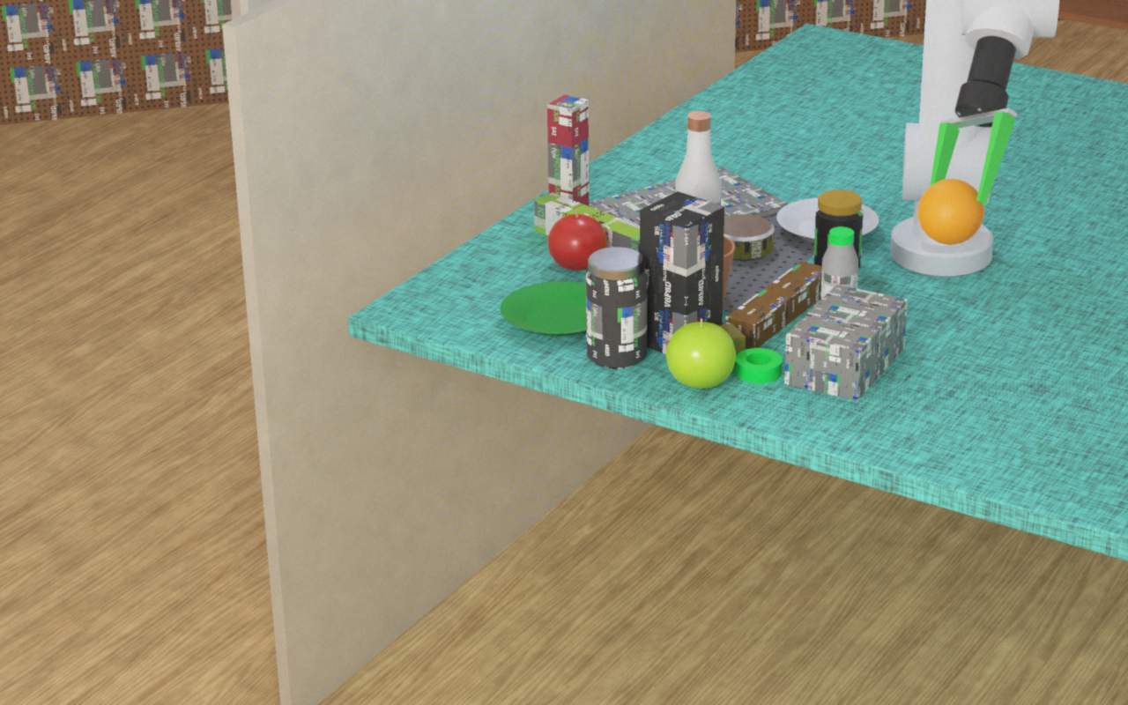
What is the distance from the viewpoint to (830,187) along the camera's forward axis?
3.387 metres

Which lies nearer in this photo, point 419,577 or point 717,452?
point 419,577

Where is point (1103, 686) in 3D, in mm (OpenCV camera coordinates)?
(804, 497, 3477)

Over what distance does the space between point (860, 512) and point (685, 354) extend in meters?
1.203

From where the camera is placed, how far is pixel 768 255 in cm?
318.3

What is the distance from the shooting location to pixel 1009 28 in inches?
111.27

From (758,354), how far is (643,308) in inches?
6.07

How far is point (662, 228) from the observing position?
9.358 ft

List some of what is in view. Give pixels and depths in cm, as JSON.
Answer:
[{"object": "box", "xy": [681, 264], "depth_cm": 285.3}, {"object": "jar", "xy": [616, 307], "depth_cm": 285.0}]

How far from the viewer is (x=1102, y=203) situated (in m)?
3.323

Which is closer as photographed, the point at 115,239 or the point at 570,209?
the point at 570,209

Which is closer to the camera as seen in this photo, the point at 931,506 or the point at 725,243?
the point at 725,243

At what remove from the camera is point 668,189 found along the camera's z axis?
11.023 ft

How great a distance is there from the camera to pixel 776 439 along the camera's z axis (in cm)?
273.7

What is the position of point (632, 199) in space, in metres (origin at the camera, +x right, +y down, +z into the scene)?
(0.097, -0.218, 3.331)

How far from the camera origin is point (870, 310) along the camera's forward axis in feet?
9.435

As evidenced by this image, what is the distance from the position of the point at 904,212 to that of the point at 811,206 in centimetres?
13.4

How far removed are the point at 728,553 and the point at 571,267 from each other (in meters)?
0.861
